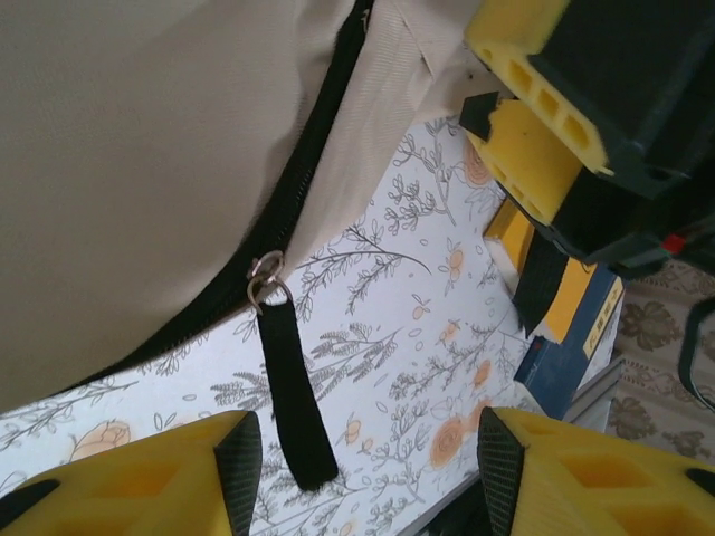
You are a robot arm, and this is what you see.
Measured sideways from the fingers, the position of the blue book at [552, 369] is 17 cm to the right.
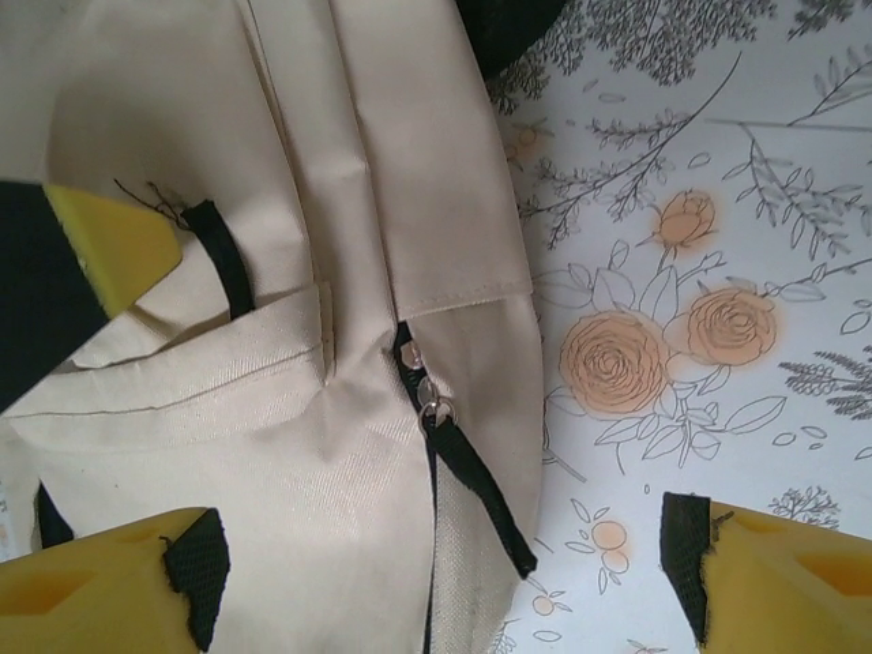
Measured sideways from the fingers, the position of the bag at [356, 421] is 3 cm to the left.
